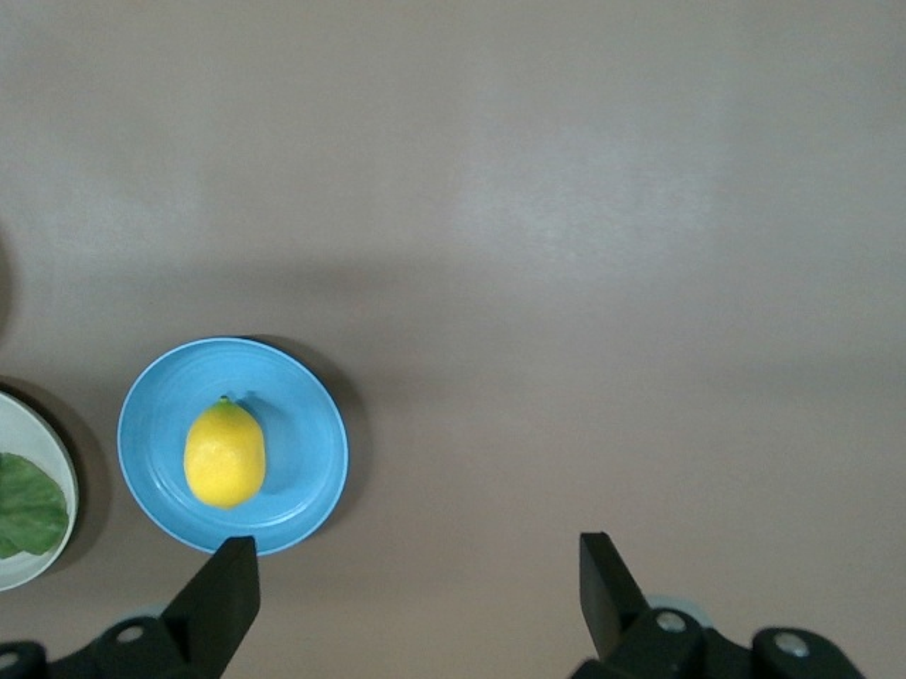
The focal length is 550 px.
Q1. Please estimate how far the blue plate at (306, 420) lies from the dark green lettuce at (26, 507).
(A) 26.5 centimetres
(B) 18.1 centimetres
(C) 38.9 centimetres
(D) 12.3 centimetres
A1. (A)

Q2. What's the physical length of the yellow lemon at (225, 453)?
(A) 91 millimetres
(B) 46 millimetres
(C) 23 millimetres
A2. (A)

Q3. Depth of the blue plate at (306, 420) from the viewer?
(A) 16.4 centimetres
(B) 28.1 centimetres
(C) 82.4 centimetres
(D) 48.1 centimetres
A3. (D)

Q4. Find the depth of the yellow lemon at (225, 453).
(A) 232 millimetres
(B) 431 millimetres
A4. (B)

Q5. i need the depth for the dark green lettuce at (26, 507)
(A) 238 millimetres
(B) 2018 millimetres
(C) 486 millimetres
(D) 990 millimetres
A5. (C)

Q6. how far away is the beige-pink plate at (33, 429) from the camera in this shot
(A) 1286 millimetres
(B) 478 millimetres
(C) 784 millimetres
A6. (B)

